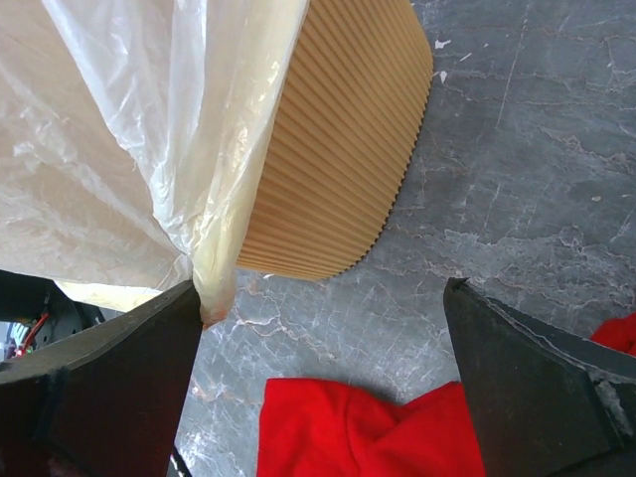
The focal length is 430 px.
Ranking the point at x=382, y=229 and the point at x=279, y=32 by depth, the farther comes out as the point at x=382, y=229.
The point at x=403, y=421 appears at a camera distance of 21.3 centimeters.
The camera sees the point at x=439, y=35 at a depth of 28.4 centimeters.
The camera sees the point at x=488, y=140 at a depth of 24.8 centimeters.
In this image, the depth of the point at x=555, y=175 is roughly 22.2 centimeters.
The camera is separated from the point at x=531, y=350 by 8.6 centimeters.
